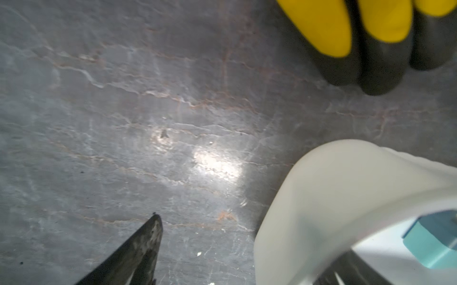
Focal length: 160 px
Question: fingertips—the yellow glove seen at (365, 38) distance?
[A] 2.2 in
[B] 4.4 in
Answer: B

